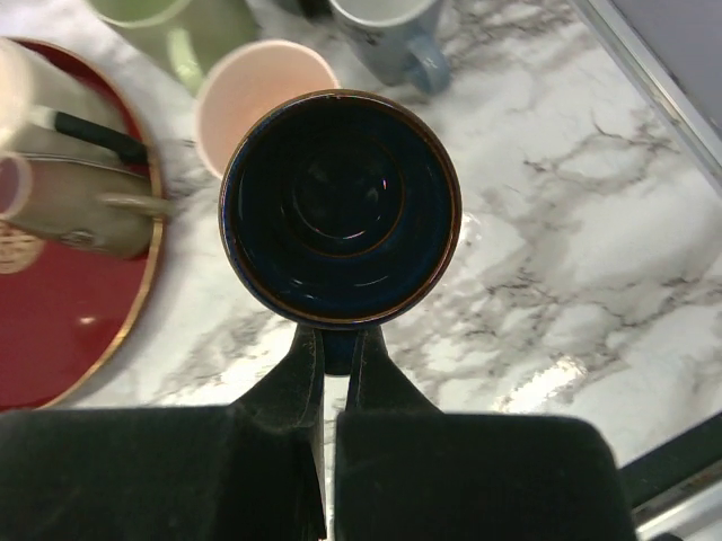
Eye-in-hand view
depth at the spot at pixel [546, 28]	31.1 centimeters
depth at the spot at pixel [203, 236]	33.8 centimeters
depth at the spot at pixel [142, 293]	31.0 centimeters
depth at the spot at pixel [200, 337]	33.1 centimeters
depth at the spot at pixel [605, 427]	28.4 centimeters
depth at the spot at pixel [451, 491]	3.0 centimeters
